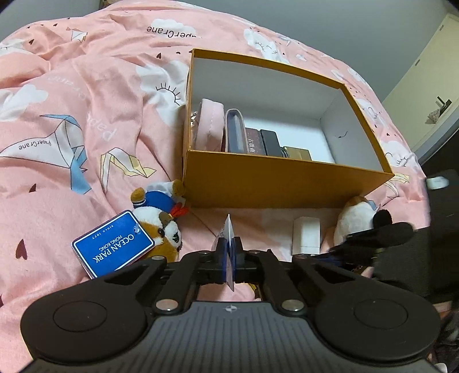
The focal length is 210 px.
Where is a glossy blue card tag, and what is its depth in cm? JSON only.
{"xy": [113, 247], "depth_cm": 13.2}
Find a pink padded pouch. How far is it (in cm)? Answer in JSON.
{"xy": [208, 126], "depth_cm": 19.2}
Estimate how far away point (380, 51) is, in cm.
131.9
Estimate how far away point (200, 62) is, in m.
0.298
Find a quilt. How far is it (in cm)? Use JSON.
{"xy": [72, 115], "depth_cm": 18.8}
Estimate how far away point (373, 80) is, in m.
1.626
